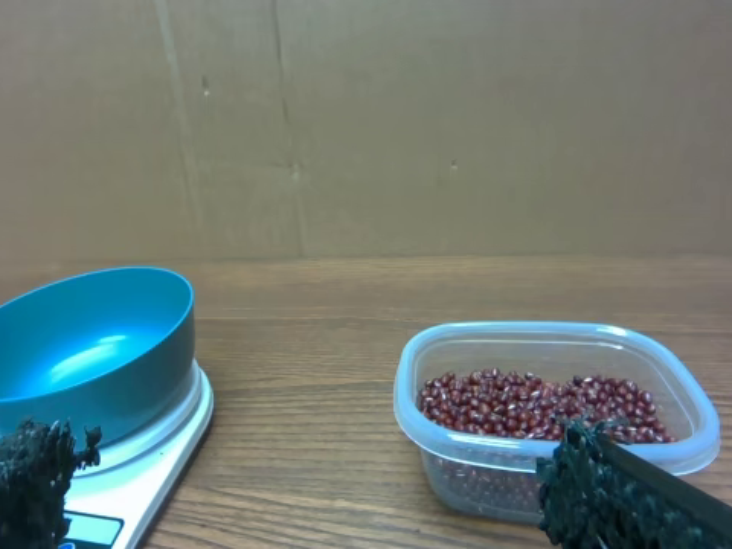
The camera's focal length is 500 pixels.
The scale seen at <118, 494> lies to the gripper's left.
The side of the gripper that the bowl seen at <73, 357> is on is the left.
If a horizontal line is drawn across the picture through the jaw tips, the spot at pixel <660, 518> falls below it.
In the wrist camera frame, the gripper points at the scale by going down.
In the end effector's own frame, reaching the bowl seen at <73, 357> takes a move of 202 mm to the left, 162 mm down and 267 mm forward.
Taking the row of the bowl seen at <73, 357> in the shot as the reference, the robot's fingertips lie below it.
